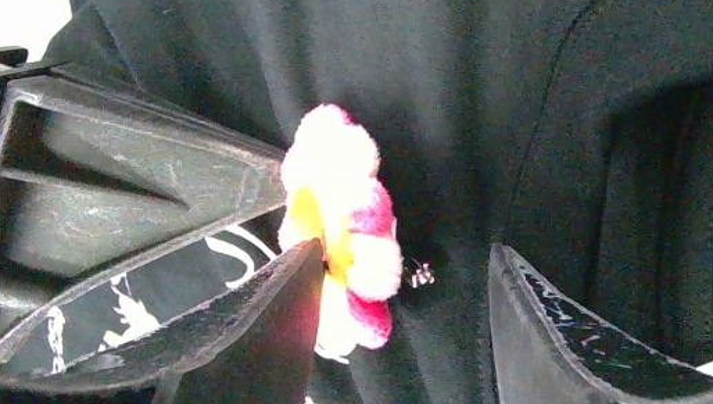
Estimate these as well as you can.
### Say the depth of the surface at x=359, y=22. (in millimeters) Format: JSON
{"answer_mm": 162}

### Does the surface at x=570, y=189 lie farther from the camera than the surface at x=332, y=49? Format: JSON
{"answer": false}

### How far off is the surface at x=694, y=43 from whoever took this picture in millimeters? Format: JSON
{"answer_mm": 99}

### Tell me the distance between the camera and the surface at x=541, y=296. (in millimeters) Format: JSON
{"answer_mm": 102}

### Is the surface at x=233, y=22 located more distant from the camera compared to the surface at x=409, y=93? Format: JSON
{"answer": true}

